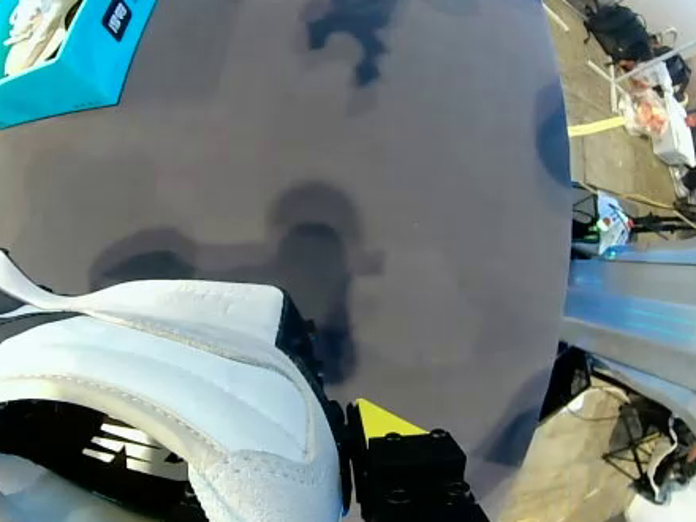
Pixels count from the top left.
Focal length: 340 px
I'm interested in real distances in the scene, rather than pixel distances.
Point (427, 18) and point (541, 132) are 231 millimeters apart.
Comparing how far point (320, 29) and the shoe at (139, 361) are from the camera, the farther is point (320, 29).
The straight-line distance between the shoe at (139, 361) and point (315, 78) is 386 millimeters.
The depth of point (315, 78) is 365 millimeters.
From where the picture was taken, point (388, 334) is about 379 millimeters away.
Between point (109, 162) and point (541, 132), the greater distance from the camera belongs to point (541, 132).
